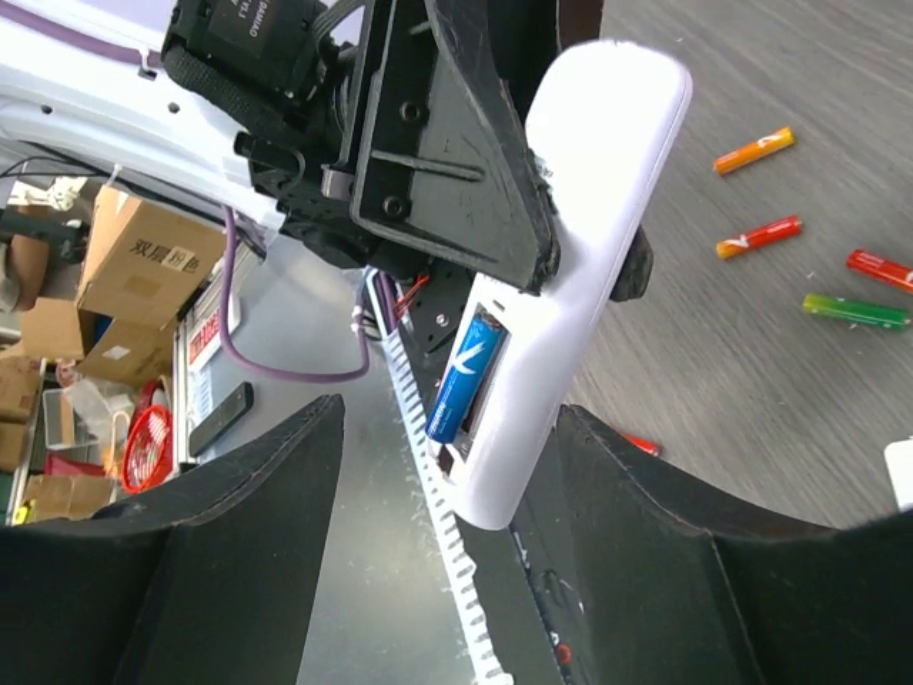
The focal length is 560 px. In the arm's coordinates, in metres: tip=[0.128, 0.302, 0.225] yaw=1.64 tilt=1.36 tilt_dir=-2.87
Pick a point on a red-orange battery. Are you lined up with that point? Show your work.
Red-orange battery: pixel (876, 267)
Spot straight below the gripper: (490, 422)
Offset right in the picture ~ 0.091 m
Offset up in the picture ~ 0.095 m
Picture right, in the arm's axes = (cos(yaw), sin(yaw)) = (cos(1.64), sin(1.64)) = (-0.069, 0.998)
Picture up, in the arm's axes = (-sin(yaw), cos(yaw)) = (-0.998, -0.069)
Move = offset right * picture right + offset up * picture up = 0.091 * (-0.069, 0.998) + 0.095 * (-0.998, -0.069) = (-0.101, 0.084) m
Target = tip + move = (0.128, 0.302) + (-0.101, 0.084) = (0.027, 0.386) m
Distance to move = sqrt((-0.101)**2 + 0.084**2) = 0.131 m
Lined up (within 0.02 m)? 0.131 >= 0.02, so no
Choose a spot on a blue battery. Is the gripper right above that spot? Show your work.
Blue battery: pixel (477, 350)
Spot straight below the gripper: (490, 422)
Offset right in the picture ~ 0.001 m
Offset up in the picture ~ 0.020 m
Picture right, in the arm's axes = (cos(yaw), sin(yaw)) = (cos(1.64), sin(1.64)) = (-0.069, 0.998)
Picture up, in the arm's axes = (-sin(yaw), cos(yaw)) = (-0.998, -0.069)
Move = offset right * picture right + offset up * picture up = 0.001 * (-0.069, 0.998) + 0.020 * (-0.998, -0.069) = (-0.020, 0.000) m
Target = tip + move = (0.128, 0.302) + (-0.020, 0.000) = (0.108, 0.302) m
Distance to move = sqrt((-0.020)**2 + 0.000**2) = 0.02000 m
Lined up (within 0.02 m)? 0.02000 >= 0.02, so no
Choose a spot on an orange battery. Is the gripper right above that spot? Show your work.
Orange battery: pixel (772, 143)
Spot straight below the gripper: (490, 422)
Offset right in the picture ~ 0.064 m
Offset up in the picture ~ 0.185 m
Picture right, in the arm's axes = (cos(yaw), sin(yaw)) = (cos(1.64), sin(1.64)) = (-0.069, 0.998)
Picture up, in the arm's axes = (-sin(yaw), cos(yaw)) = (-0.998, -0.069)
Move = offset right * picture right + offset up * picture up = 0.064 * (-0.069, 0.998) + 0.185 * (-0.998, -0.069) = (-0.189, 0.051) m
Target = tip + move = (0.128, 0.302) + (-0.189, 0.051) = (-0.061, 0.353) m
Distance to move = sqrt((-0.189)**2 + 0.051**2) = 0.196 m
Lined up (within 0.02 m)? 0.196 >= 0.02, so no
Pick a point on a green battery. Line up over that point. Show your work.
Green battery: pixel (860, 313)
Spot straight below the gripper: (490, 422)
Offset right in the picture ~ 0.079 m
Offset up in the picture ~ 0.075 m
Picture right, in the arm's axes = (cos(yaw), sin(yaw)) = (cos(1.64), sin(1.64)) = (-0.069, 0.998)
Picture up, in the arm's axes = (-sin(yaw), cos(yaw)) = (-0.998, -0.069)
Move = offset right * picture right + offset up * picture up = 0.079 * (-0.069, 0.998) + 0.075 * (-0.998, -0.069) = (-0.080, 0.074) m
Target = tip + move = (0.128, 0.302) + (-0.080, 0.074) = (0.048, 0.376) m
Distance to move = sqrt((-0.080)**2 + 0.074**2) = 0.109 m
Lined up before the move (within 0.02 m)? 0.109 >= 0.02, so no
